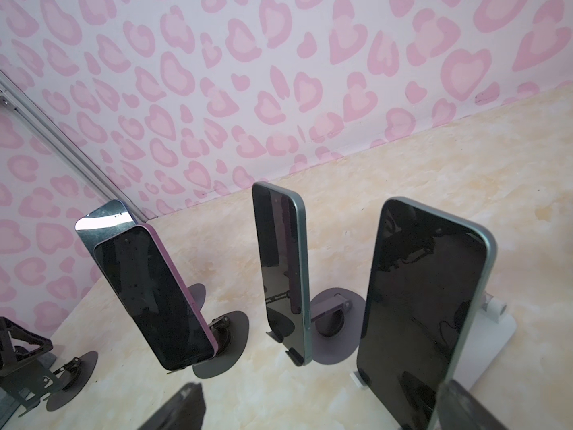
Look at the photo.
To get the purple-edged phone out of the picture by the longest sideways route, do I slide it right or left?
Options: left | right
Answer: right
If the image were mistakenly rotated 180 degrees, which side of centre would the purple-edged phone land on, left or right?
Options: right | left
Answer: right
